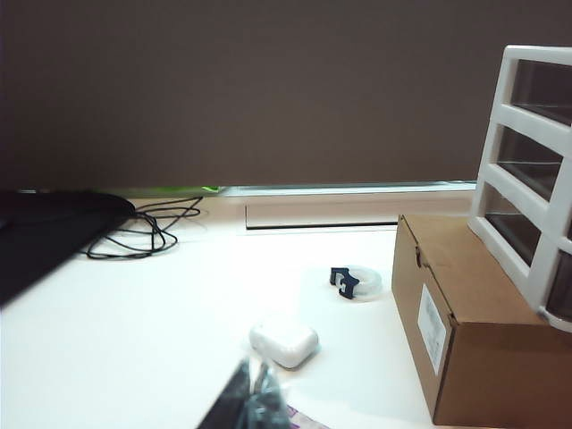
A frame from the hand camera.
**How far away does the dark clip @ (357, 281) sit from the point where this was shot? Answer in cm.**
43 cm

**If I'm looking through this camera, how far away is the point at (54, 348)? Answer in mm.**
353 mm

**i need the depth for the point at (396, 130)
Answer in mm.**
684 mm

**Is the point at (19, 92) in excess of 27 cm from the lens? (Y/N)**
Y

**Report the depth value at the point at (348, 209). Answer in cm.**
64 cm

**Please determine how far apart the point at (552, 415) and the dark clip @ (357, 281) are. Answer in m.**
0.20 m

